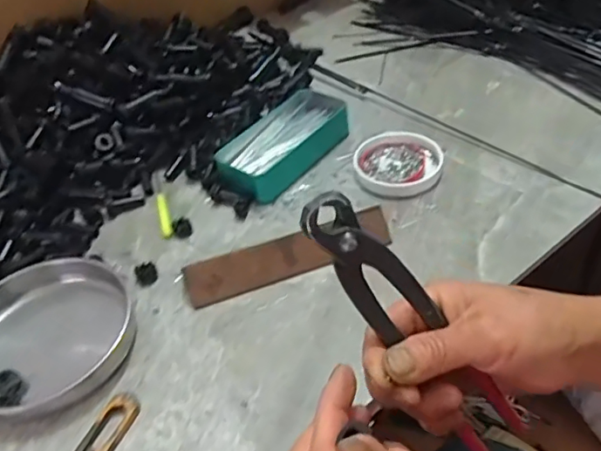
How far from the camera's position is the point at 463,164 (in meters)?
0.57

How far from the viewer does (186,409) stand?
40.7cm

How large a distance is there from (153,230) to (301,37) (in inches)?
16.37

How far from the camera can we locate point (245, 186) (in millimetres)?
561

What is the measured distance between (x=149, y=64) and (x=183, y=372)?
1.363 ft

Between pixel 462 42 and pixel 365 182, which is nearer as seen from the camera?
pixel 365 182

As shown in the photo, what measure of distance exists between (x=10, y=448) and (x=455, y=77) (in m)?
0.61

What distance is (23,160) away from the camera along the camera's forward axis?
2.000 ft

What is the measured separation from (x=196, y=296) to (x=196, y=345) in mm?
48

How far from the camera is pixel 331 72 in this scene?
28.35 inches

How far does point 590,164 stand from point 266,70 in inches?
15.86

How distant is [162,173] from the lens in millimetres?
625

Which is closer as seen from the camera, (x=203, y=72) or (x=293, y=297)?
(x=293, y=297)

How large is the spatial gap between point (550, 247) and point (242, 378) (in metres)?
0.29

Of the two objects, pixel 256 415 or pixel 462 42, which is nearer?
pixel 256 415

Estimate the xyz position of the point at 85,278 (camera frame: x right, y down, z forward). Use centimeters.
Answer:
(-18.4, 4.7, 50.1)

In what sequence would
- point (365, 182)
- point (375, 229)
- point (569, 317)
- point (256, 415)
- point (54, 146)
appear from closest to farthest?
point (569, 317) < point (256, 415) < point (375, 229) < point (365, 182) < point (54, 146)

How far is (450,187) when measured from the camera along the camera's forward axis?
54.8 cm

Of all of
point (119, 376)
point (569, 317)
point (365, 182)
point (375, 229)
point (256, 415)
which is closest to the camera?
point (569, 317)

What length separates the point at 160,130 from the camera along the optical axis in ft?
2.10

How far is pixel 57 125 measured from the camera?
0.65m

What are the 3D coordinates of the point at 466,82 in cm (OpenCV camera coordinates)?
(21.0, -17.9, 69.6)

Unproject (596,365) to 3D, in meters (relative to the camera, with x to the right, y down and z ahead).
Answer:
(0.162, 0.076, 0.285)
